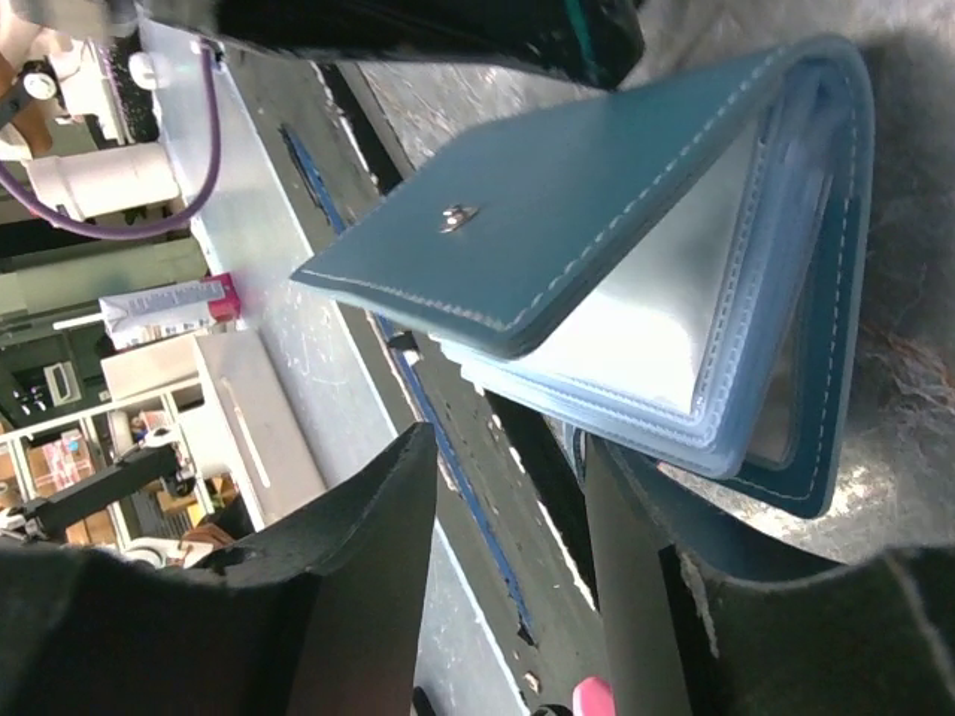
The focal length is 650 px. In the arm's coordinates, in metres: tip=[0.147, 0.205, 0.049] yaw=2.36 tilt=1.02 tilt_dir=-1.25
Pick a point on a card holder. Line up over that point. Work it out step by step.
Card holder: at (622, 237)
Going straight down, the gripper lands at: (646, 381)
Offset right in the picture ≈ 0.041 m (as if seen from straight overhead; perspective puts the point's pixel left of the landing spot)
Offset up in the picture ≈ 0.059 m
Picture right, in the arm's axes = (cos(yaw), sin(yaw)) = (cos(2.36), sin(2.36)) = (-0.710, 0.704)
Picture up, in the arm's axes = (-sin(yaw), cos(yaw)) = (-0.704, -0.710)
Move = offset right × picture right + offset up × picture up = 0.041 × (-0.710, 0.704) + 0.059 × (-0.704, -0.710) = (-0.071, -0.013) m
Target = tip + move = (0.147, 0.205) + (-0.071, -0.013) = (0.076, 0.192) m
Length of the move = √((-0.071)² + (-0.013)²) = 0.072 m
Already lined up (within 0.02 m)? 0.072 ≥ 0.02, so no
